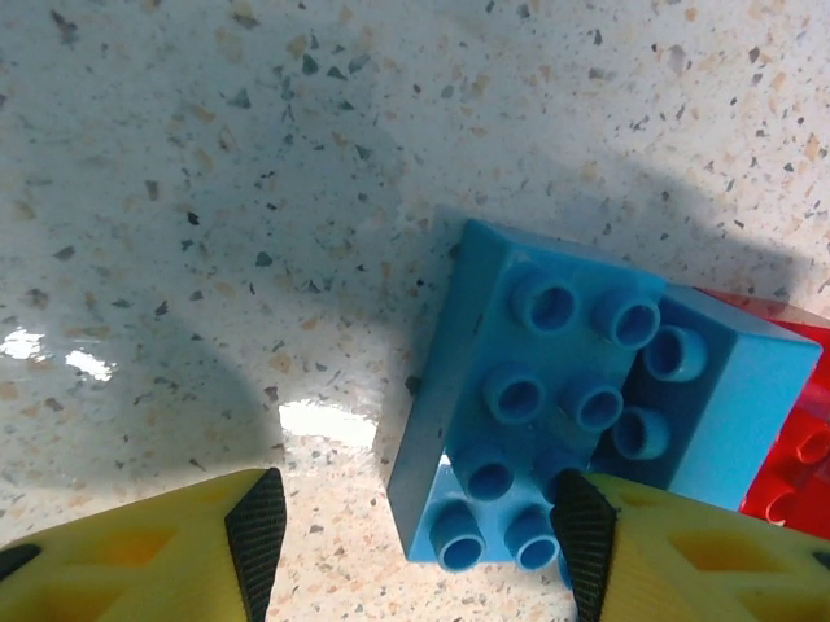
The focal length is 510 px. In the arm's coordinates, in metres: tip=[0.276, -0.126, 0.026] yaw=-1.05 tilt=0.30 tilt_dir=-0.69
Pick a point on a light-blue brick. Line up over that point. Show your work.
Light-blue brick: pixel (519, 389)
Where the gripper would land: (421, 495)
Offset right in the image ~ 0.014 m
Offset up in the image ~ 0.023 m
Image right, in the arm's axes = (cos(yaw), sin(yaw)) = (cos(-1.05), sin(-1.05)) = (0.498, -0.867)
Image up, in the arm's axes = (-sin(yaw), cos(yaw)) = (0.867, 0.498)
Move = offset right * image right + offset up * image up = 0.014 * (0.498, -0.867) + 0.023 * (0.867, 0.498) = (0.027, -0.001) m
Goal = tip + move = (0.276, -0.126) + (0.027, -0.001) = (0.303, -0.127) m
Distance to move = sqrt(0.027**2 + (-0.001)**2) = 0.027 m
Lined up already (within 0.02 m)? 0.027 >= 0.02, so no
